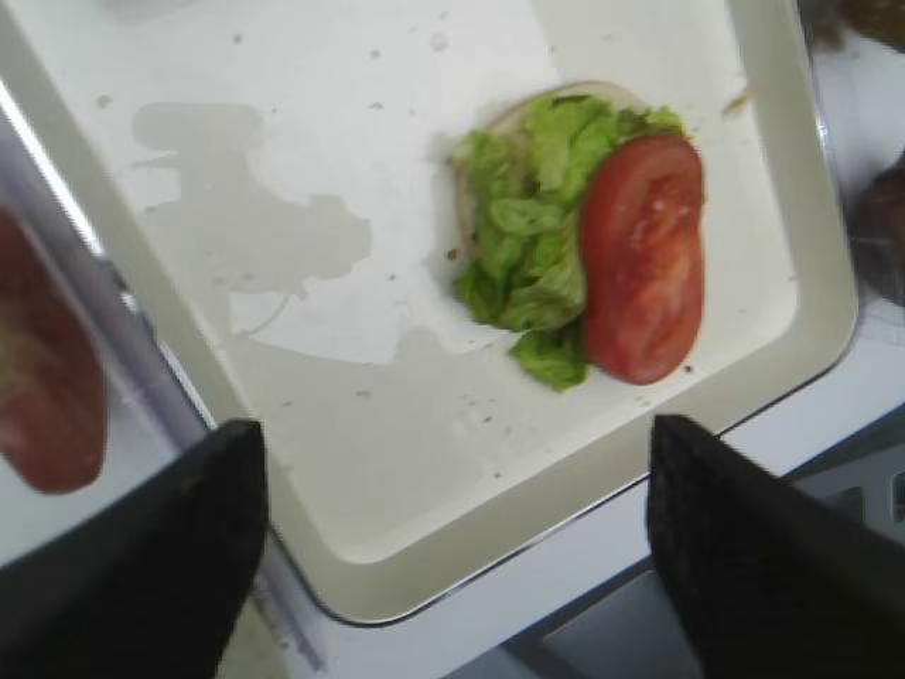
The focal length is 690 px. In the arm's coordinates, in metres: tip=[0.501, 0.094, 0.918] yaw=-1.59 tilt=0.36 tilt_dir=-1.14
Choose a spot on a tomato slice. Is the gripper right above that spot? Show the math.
Tomato slice: at (642, 255)
Going straight down, the gripper lands at: (331, 305)
Error right in the image ≈ 0.102 m
Error up in the image ≈ 0.018 m
Image right, in the arm's axes = (cos(yaw), sin(yaw)) = (cos(-1.59), sin(-1.59)) = (-0.019, -1.000)
Image up, in the arm's axes = (-sin(yaw), cos(yaw)) = (1.000, -0.019)
Move = error right · image right + error up · image up = 0.102 · (-0.019, -1.000) + 0.018 · (1.000, -0.019) = (0.016, -0.102) m
New position = tip + move = (0.501, 0.094) + (0.016, -0.102) = (0.517, -0.008) m
Length of the move = √(0.016² + (-0.102)²) = 0.103 m
Lined up (within 0.02 m)? 0.103 ≥ 0.02, so no
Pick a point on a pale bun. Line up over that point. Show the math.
Pale bun: at (617, 95)
Going straight down, the gripper lands at: (331, 305)
Error right in the image ≈ 0.104 m
Error up in the image ≈ 0.072 m
Image right, in the arm's axes = (cos(yaw), sin(yaw)) = (cos(-1.59), sin(-1.59)) = (-0.019, -1.000)
Image up, in the arm's axes = (-sin(yaw), cos(yaw)) = (1.000, -0.019)
Move = error right · image right + error up · image up = 0.104 · (-0.019, -1.000) + 0.072 · (1.000, -0.019) = (0.070, -0.105) m
New position = tip + move = (0.501, 0.094) + (0.070, -0.105) = (0.571, -0.011) m
Length of the move = √(0.070² + (-0.105)²) = 0.126 m
Lined up before the move (within 0.02 m)? 0.126 ≥ 0.02, so no
